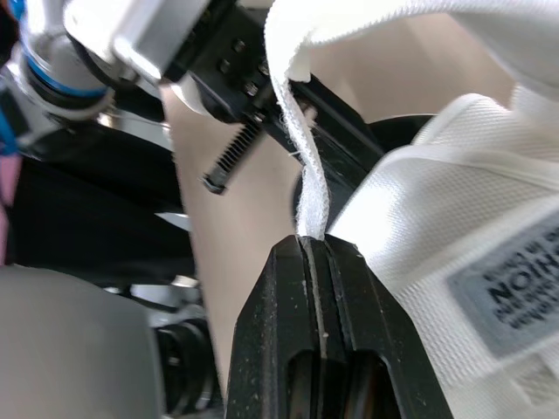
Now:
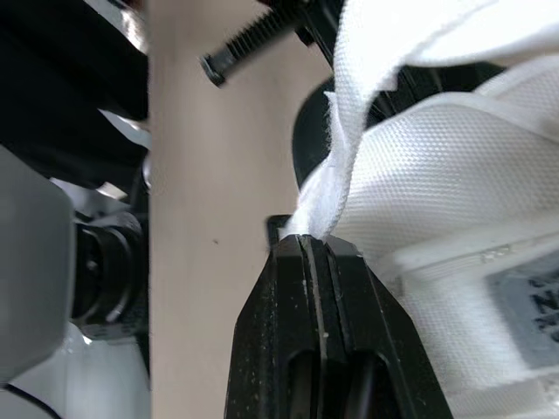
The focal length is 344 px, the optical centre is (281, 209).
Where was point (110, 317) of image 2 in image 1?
[199, 405]
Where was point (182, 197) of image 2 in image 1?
[226, 285]
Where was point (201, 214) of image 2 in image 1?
[243, 296]
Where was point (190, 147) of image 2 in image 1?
[223, 241]
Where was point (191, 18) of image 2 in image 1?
[200, 137]
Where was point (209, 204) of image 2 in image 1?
[247, 286]
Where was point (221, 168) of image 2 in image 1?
[249, 252]
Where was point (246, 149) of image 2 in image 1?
[265, 231]
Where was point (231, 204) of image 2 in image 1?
hidden
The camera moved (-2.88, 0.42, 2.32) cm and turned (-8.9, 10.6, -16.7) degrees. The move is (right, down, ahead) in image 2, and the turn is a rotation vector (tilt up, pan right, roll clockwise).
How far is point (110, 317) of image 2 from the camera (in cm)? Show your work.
Match in image 1: (199, 405)
Lens distortion: small
With the camera's turn undone = (199, 405) rotated by (8.9, -10.6, 16.7) degrees = (90, 312)
Parallax in x = 90 − 110 = -20 px
Pixels from centre = 90 − 281 = -191 px
Depth = (focal length × move right − pixels from centre × move ahead) ÷ parallax = (344 × (-2.88) − (-191) × 2.32) ÷ (-20) = (-990.72 − (-443.12)) ÷ (-20) = -547.6 ÷ (-20) = 27.4 cm
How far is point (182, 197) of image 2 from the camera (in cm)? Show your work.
Match in image 1: (226, 285)
Lens distortion: small
With the camera's turn undone = (226, 285) rotated by (8.9, -10.6, 16.7) degrees = (148, 205)
Parallax in x = 148 − 182 = -34 px
Pixels from centre = 148 − 281 = -133 px
Depth = (focal length × move right − pixels from centre × move ahead) ÷ parallax = (344 × (-2.88) − (-133) × 2.32) ÷ (-34) = (-990.72 − (-308.56)) ÷ (-34) = -682.16 ÷ (-34) = 20.1 cm
